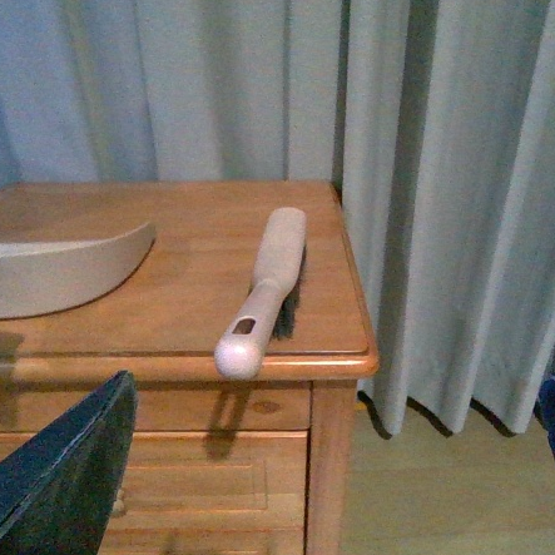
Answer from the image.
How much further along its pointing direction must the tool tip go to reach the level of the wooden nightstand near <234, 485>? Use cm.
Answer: 24.0 cm
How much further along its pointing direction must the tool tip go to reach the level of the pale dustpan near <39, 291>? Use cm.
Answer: 29.3 cm
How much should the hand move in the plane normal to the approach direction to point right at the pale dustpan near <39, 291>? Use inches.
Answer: left by 9.1 in; down by 6.1 in
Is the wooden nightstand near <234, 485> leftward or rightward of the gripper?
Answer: left
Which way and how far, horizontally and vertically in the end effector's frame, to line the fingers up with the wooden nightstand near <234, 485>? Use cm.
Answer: left by 6.6 cm; down by 34.4 cm
